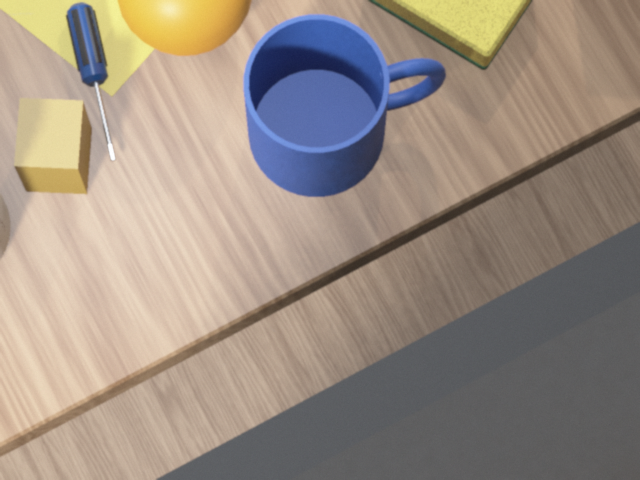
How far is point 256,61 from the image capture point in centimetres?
121.7

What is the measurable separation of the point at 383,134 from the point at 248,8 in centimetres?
11.0

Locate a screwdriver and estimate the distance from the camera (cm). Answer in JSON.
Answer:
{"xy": [89, 56], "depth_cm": 128.1}

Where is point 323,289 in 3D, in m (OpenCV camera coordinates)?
(0.003, 0.044, 1.887)

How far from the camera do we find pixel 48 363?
125.1cm

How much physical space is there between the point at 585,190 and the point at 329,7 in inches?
25.70

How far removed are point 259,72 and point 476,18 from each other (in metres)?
0.14

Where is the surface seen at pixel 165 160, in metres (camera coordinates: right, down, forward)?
(-0.093, -0.048, 1.283)

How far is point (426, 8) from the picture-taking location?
4.194 ft

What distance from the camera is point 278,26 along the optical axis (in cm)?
121.0

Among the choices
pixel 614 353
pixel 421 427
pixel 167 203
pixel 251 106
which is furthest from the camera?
pixel 167 203

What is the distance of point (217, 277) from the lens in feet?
4.15

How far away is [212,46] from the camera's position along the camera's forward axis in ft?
4.14

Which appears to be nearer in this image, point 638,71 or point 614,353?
point 614,353

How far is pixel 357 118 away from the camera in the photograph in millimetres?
1285

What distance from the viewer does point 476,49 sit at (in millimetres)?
1273

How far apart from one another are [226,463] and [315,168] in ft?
1.85

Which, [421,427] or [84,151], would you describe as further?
[84,151]

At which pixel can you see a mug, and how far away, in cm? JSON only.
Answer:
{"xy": [324, 102], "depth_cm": 128.8}
